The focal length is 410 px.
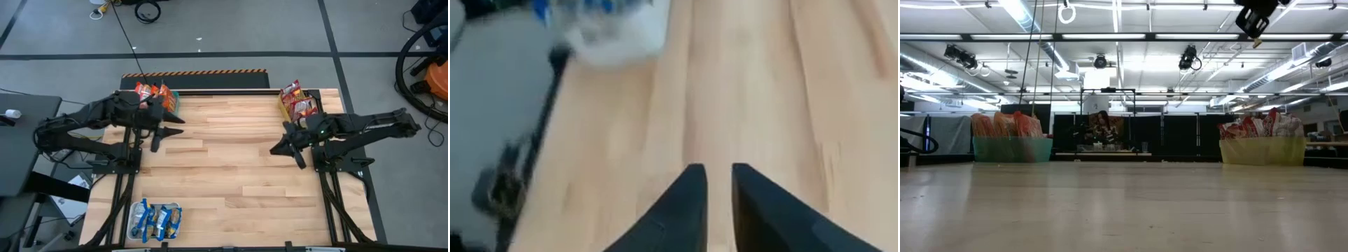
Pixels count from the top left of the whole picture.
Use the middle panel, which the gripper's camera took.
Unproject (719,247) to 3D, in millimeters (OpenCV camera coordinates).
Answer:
(42, 111, 382)

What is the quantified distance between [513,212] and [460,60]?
8.086 ft

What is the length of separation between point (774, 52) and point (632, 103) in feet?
0.639

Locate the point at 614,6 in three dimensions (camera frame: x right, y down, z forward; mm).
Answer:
(-74, -150, 517)

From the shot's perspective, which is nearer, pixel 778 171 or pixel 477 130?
pixel 778 171

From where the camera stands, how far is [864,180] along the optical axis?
371 millimetres

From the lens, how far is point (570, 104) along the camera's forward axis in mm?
596

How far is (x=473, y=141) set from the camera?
1.966 metres

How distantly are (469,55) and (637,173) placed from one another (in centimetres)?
249.3

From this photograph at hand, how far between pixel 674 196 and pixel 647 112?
0.445 m

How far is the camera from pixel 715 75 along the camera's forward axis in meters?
0.524

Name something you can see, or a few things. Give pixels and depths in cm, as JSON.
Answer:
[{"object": "white tray", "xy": [613, 27], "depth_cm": 51.8}]

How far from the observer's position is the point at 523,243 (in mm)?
468

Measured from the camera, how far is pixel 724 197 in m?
0.412

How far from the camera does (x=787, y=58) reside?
1.630 feet

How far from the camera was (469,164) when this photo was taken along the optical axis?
6.116ft

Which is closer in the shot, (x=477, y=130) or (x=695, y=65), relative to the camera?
(x=695, y=65)

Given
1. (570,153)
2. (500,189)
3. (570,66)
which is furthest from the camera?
(570,66)
